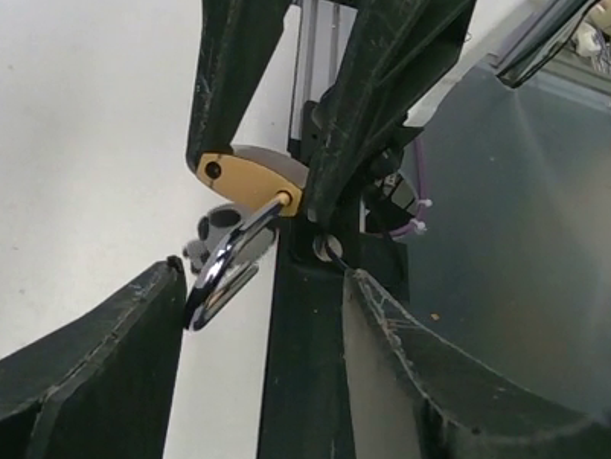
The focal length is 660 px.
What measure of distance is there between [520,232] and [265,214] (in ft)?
2.152

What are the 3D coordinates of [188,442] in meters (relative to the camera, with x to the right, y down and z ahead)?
(-0.091, 0.165, 0.513)

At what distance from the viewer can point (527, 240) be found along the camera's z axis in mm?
765

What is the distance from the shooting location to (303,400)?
563 mm

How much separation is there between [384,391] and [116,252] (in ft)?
1.679

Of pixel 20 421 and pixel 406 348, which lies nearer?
pixel 20 421

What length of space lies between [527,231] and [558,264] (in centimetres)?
5.0

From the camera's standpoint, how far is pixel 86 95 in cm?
62.8

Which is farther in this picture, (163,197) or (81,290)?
(163,197)

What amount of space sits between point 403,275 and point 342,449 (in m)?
0.187

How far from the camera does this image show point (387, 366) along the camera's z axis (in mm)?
89

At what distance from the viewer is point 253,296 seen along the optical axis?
59.4cm

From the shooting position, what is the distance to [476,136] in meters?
0.817

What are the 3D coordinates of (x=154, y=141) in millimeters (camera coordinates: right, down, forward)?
(-146, -86, 632)

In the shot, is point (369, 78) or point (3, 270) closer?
point (369, 78)

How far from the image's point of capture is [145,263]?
57.0cm

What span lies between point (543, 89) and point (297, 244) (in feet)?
1.605

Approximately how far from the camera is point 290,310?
59.9 centimetres

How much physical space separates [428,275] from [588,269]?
22.4 cm

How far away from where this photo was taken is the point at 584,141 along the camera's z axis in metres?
0.896

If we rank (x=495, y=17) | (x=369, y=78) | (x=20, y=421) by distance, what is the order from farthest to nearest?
(x=495, y=17) > (x=369, y=78) > (x=20, y=421)

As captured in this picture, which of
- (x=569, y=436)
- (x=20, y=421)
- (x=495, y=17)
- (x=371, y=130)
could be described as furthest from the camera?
(x=495, y=17)

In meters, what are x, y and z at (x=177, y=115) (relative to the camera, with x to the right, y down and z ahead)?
(-0.129, -0.115, 0.658)
